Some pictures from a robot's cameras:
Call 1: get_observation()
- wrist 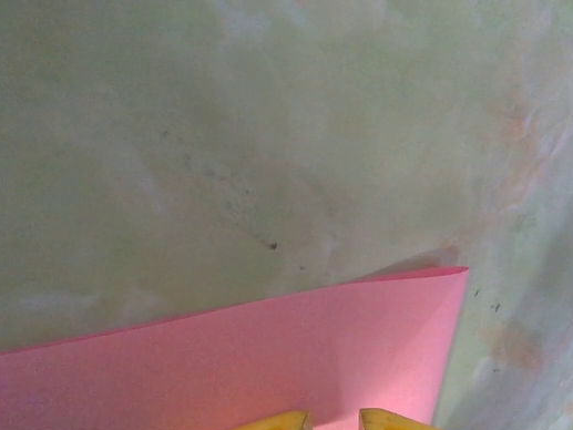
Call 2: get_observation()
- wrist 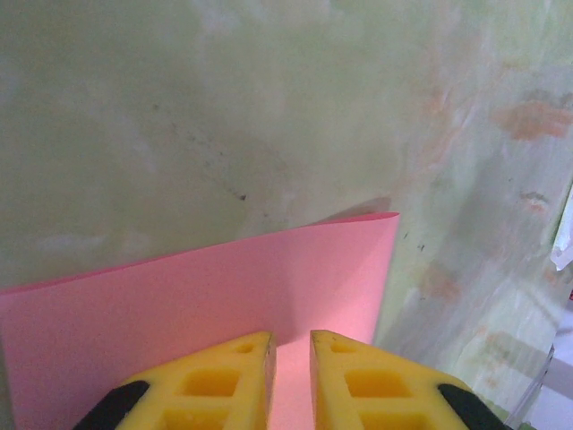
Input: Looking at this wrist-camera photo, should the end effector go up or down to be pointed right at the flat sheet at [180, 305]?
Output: Up, in the camera frame.
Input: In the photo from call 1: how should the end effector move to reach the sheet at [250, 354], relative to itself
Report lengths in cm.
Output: 1.5 cm left, 2.1 cm up and 0.9 cm back to get there.
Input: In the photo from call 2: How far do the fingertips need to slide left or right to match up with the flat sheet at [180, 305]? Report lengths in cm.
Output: 2.2 cm left.
